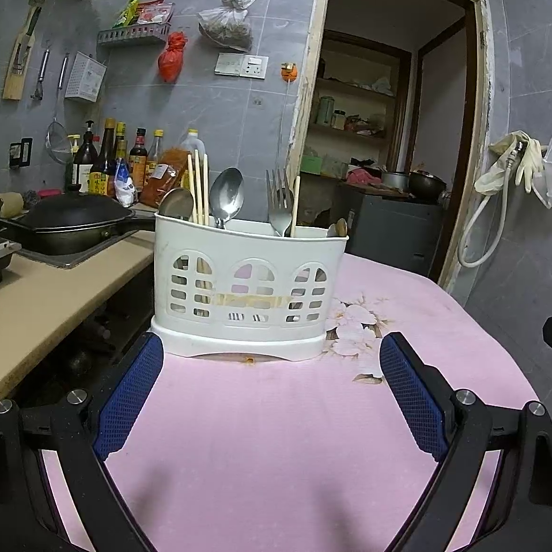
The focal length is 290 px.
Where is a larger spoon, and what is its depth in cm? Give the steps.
Location: (227, 195)
Opposite edges: (225, 169), (227, 221)
Span in pixels = √((227 - 225)² + (221 - 169)²) = 52 px
Actual span ≈ 5.5 cm
Distance from the camera = focal length × actual span / span in pixels = 290 × 5.5 / 52 = 30.7 cm
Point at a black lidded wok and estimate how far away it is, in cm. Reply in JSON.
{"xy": [73, 220], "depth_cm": 47.9}
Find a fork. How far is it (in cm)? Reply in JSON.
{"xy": [279, 201], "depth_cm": 30.7}
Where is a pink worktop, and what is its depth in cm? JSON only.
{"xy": [276, 434], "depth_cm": 18.9}
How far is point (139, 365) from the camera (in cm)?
8.9
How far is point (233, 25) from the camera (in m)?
0.701
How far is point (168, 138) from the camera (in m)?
0.911
